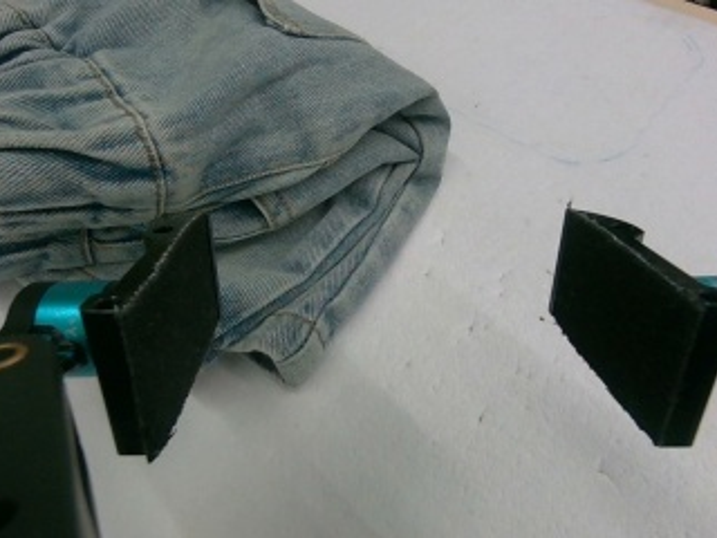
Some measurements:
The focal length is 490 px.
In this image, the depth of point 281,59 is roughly 163 mm.
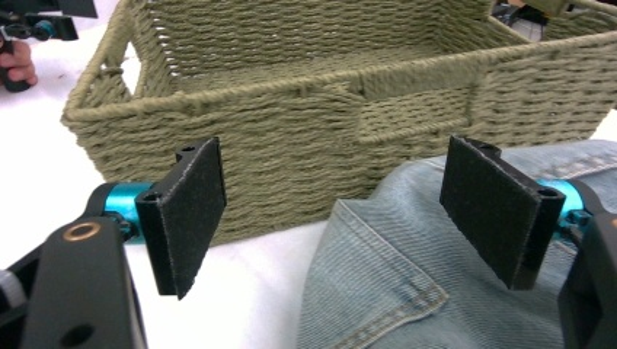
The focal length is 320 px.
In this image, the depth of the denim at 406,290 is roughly 148 mm.
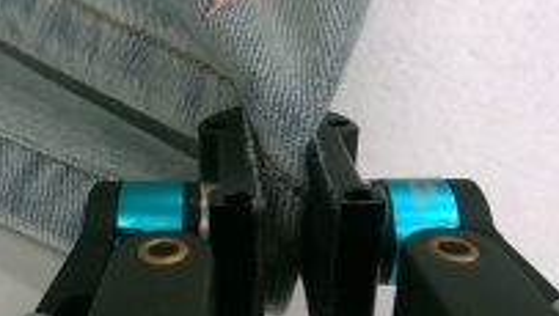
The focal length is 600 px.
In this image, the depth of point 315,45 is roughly 116 mm.
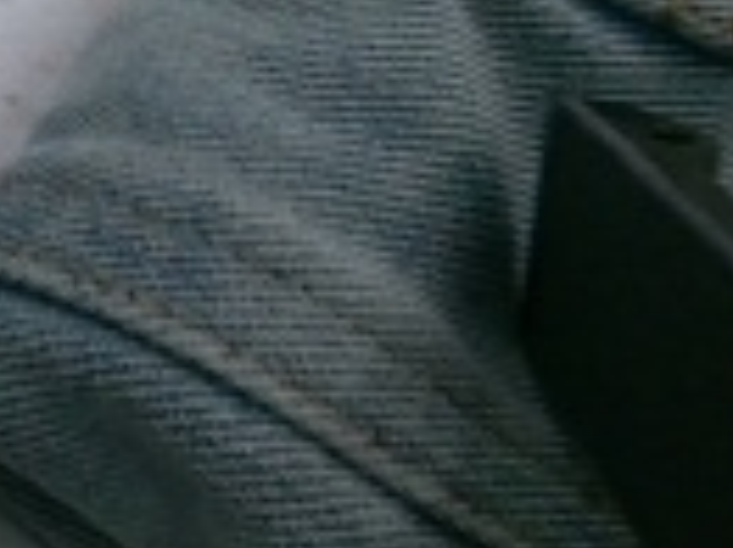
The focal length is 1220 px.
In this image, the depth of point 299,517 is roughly 99 mm.
